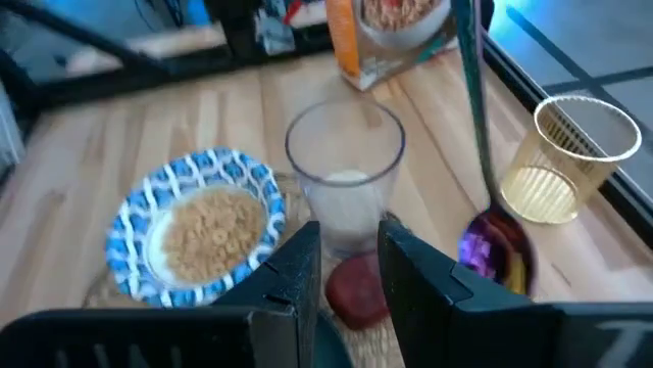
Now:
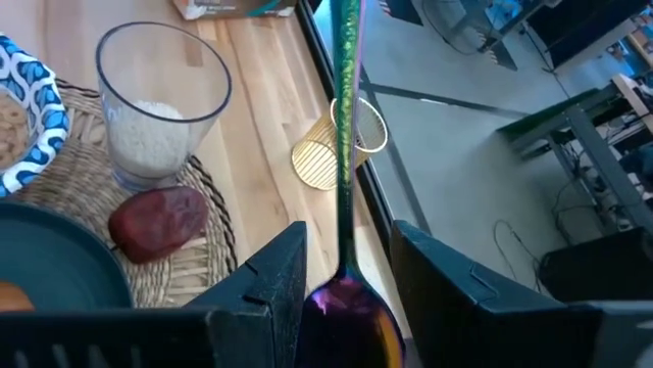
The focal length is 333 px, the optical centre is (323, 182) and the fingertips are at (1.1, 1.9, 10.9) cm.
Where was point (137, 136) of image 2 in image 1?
[332, 206]
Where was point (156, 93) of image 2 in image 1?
[346, 162]
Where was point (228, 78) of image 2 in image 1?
[400, 129]
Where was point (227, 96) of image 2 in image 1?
[402, 145]
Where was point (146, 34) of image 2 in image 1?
[323, 114]
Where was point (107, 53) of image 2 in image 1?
[294, 141]
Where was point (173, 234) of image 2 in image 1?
[381, 297]
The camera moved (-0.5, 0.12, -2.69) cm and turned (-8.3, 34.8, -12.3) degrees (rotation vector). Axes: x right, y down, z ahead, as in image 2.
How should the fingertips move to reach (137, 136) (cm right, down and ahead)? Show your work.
Match in image 1: (332, 206)
Lens distortion: small
Corrected for the turn = (332, 206) rotated by (8.3, -34.8, 12.3) degrees = (105, 133)
Disparity in x = 105 - 137 = -32 px
Pixels from centre = 105 - 323 = -218 px
Depth = (focal length * move right - pixels from centre * move ahead) / disparity = (333 * (-0.5) - (-218) * (-2.69)) / (-32) = (-166.5 - 586.42) / (-32) = -752.92 / (-32) = 23.5 cm
Right of the camera ~ -13.3 cm
Down from the camera ~ -3.2 cm
From the fingertips = (right, down, depth) - fingertips = (-13.3, -3.2, 23.5) - (1.1, 1.9, 10.9) = (-14.4, -5.1, 12.6) cm
If I closed now, would that point be between the fingertips? no
